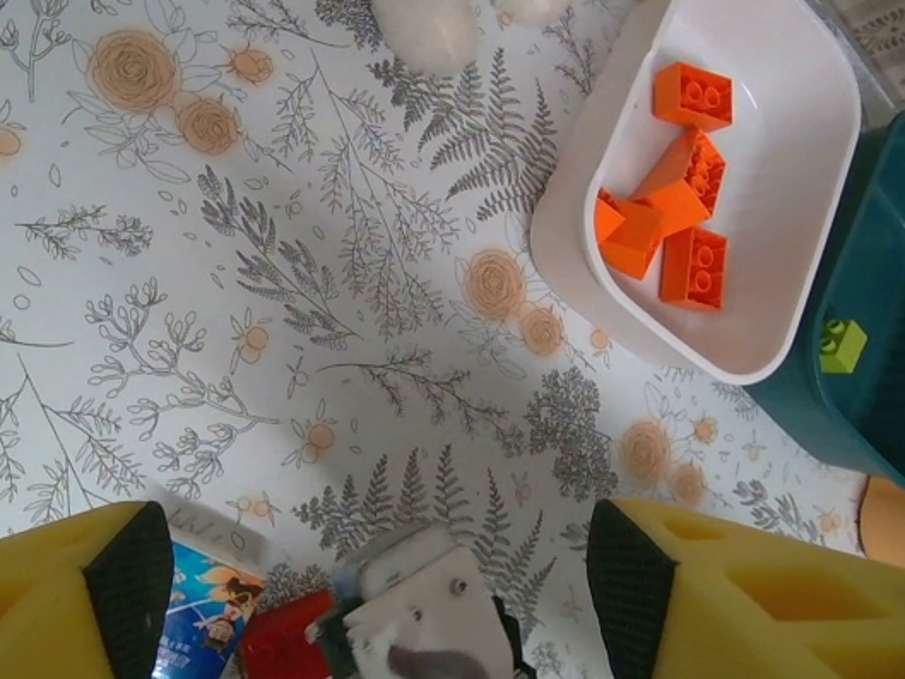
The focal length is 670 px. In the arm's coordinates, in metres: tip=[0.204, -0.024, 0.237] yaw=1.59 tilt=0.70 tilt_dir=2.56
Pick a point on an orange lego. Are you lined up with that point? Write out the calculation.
Orange lego: pixel (693, 96)
Going straight down, the gripper lands at: (159, 416)
Offset right in the picture ≈ 0.322 m
Offset up in the picture ≈ 0.188 m
Picture right, in the arm's axes = (cos(yaw), sin(yaw)) = (cos(1.59), sin(1.59)) = (-0.019, 1.000)
Picture up, in the arm's axes = (-sin(yaw), cos(yaw)) = (-1.000, -0.019)
Move = offset right × picture right + offset up × picture up = 0.322 × (-0.019, 1.000) + 0.188 × (-1.000, -0.019) = (-0.194, 0.318) m
Target = tip + move = (0.204, -0.024) + (-0.194, 0.318) = (0.010, 0.294) m
Distance to move = √((-0.194)² + 0.318²) = 0.373 m
Lined up (within 0.02 m)? 0.373 ≥ 0.02, so no
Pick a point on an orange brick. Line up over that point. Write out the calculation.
Orange brick: pixel (681, 187)
Going straight down, the gripper lands at: (159, 416)
Offset right in the picture ≈ 0.285 m
Offset up in the picture ≈ 0.121 m
Picture right, in the arm's axes = (cos(yaw), sin(yaw)) = (cos(1.59), sin(1.59)) = (-0.019, 1.000)
Picture up, in the arm's axes = (-sin(yaw), cos(yaw)) = (-1.000, -0.019)
Move = offset right × picture right + offset up × picture up = 0.285 × (-0.019, 1.000) + 0.121 × (-1.000, -0.019) = (-0.126, 0.283) m
Target = tip + move = (0.204, -0.024) + (-0.126, 0.283) = (0.078, 0.259) m
Distance to move = √((-0.126)² + 0.283²) = 0.310 m
Already lined up (within 0.02 m)? 0.310 ≥ 0.02, so no
